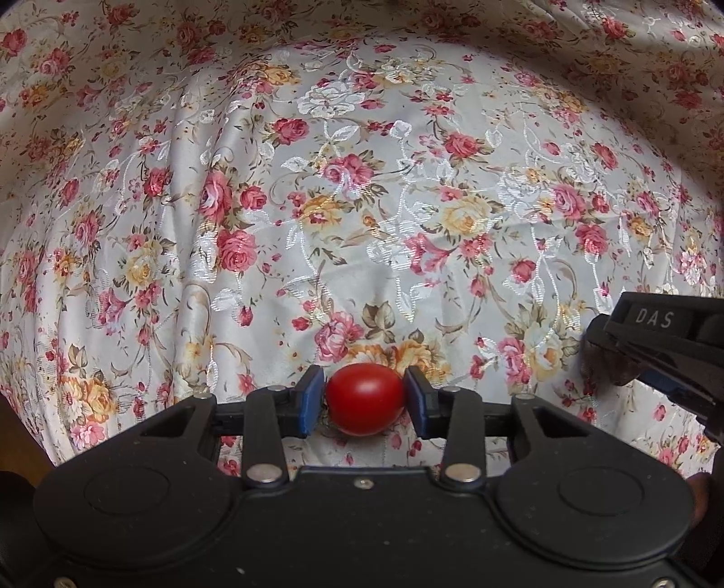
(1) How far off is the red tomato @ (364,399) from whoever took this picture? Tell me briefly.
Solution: About 12.7 cm from the camera.
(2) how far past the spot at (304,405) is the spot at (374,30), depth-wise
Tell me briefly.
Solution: Just about 12.5 cm.
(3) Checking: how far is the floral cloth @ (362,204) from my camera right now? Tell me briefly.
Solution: I'd say 18.4 cm.
